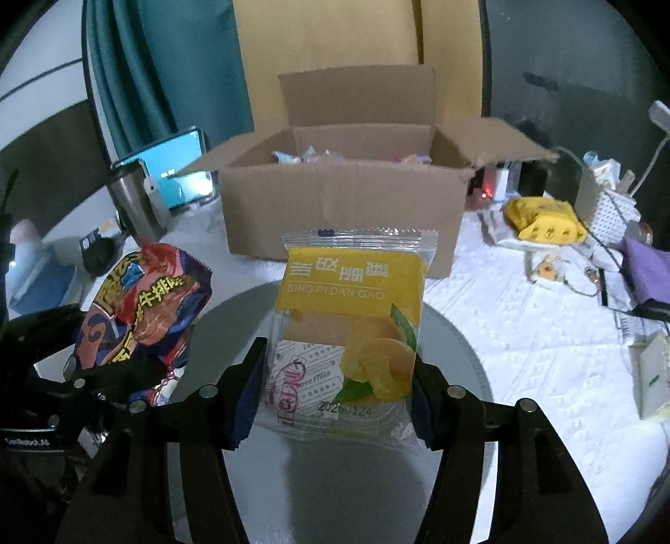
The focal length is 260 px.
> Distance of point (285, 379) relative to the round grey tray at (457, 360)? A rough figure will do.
approx. 7 in
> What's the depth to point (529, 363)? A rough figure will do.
approx. 7 in
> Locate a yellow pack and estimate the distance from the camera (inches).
(545, 219), 10 in
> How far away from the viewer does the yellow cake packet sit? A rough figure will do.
approx. 4 in
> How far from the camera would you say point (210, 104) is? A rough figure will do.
approx. 17 in
